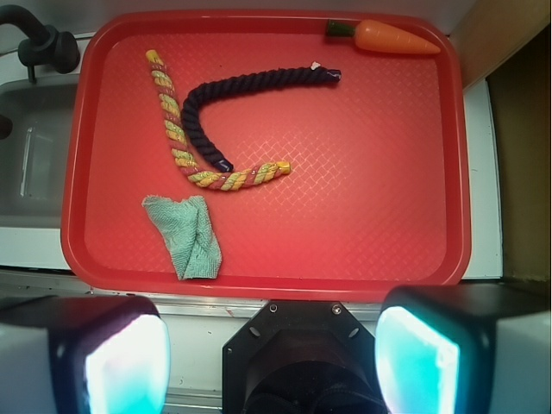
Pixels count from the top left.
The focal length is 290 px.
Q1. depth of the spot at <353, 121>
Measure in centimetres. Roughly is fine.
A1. The z-distance from the camera to the spot at <353, 121> is 28 cm.

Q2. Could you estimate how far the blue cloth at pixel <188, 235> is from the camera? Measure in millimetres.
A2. The camera sees the blue cloth at pixel <188, 235> at a depth of 259 mm.

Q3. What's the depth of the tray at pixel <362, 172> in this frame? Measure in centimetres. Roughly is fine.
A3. The tray at pixel <362, 172> has a depth from the camera of 28 cm.

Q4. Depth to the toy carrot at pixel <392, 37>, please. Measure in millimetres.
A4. The estimated depth of the toy carrot at pixel <392, 37> from the camera is 275 mm.

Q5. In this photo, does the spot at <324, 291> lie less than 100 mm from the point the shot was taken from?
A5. no

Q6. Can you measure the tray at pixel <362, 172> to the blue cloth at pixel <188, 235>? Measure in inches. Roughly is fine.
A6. Between the tray at pixel <362, 172> and the blue cloth at pixel <188, 235>, the distance is 7 in.

